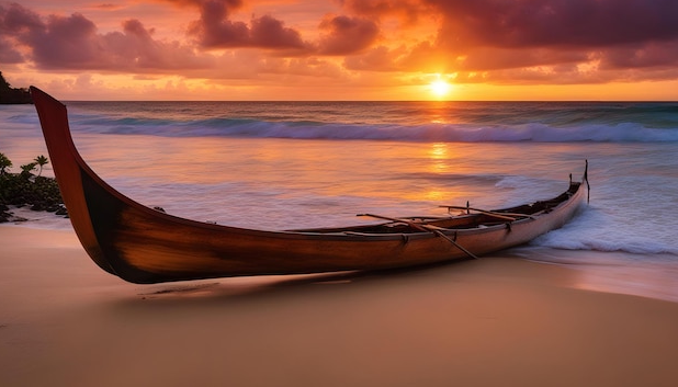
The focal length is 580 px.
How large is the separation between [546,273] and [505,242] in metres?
0.74

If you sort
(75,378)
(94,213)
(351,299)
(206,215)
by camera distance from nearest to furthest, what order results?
(75,378)
(94,213)
(351,299)
(206,215)

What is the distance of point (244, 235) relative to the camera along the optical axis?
14.3 ft

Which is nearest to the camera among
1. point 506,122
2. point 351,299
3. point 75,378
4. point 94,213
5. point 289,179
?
point 75,378

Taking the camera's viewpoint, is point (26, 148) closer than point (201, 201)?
No

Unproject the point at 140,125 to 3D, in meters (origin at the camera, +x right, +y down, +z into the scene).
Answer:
(-12.64, -4.34, 37.28)

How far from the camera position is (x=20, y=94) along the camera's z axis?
63830 millimetres

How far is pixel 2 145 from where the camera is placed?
20.9m

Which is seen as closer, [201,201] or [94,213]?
[94,213]

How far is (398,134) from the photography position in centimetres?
2983

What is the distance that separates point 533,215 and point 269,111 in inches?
1852

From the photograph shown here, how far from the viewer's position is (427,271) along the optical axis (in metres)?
5.67

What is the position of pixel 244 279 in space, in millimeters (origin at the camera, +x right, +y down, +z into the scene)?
(-854, 770, 5257)

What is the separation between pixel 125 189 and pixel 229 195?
7.22ft

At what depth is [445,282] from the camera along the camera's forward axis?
5.33 meters

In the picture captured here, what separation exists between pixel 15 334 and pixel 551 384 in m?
3.37

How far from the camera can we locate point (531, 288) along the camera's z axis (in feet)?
17.1

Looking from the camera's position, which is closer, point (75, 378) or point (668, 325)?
point (75, 378)

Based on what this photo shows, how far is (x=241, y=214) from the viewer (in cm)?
929

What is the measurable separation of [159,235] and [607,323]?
10.9 feet

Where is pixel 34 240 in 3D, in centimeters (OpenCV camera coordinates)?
(-354, 55, 679)

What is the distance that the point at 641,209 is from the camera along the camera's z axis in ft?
30.8

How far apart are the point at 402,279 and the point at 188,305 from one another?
1.95 m
